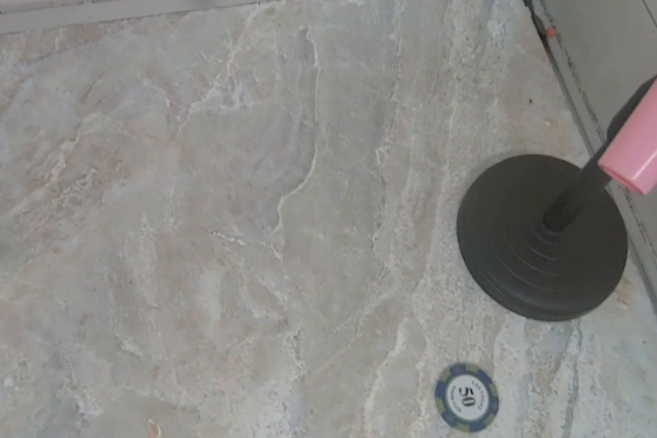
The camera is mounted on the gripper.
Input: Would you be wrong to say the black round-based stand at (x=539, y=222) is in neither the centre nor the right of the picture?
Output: yes
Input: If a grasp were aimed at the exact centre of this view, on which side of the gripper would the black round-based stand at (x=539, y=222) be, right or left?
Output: right
